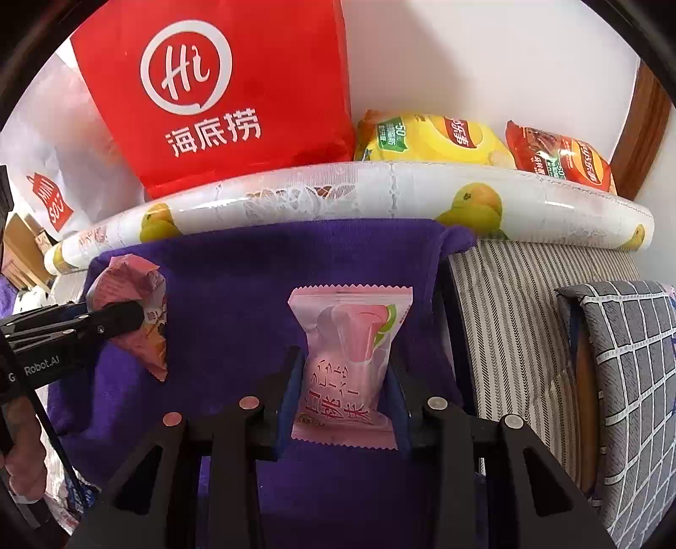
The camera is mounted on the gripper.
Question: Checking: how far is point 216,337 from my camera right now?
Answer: I'd estimate 167 mm.

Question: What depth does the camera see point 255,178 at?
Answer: Somewhere near 165 mm.

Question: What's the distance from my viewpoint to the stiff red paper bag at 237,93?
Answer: Somewhere near 136 mm.

